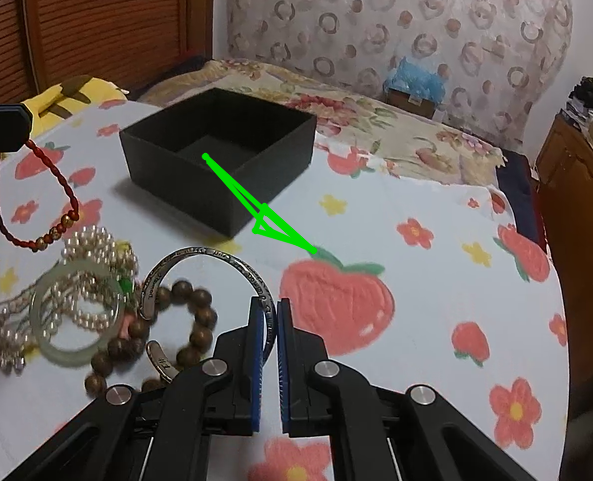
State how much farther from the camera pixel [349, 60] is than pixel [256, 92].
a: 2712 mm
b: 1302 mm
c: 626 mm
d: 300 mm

c

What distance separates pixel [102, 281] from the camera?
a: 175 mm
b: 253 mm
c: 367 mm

a

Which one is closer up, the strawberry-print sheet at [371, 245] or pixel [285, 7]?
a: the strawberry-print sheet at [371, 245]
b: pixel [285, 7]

a

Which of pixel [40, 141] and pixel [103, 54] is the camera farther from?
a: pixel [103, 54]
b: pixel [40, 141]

a

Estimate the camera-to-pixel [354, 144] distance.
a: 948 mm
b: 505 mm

a

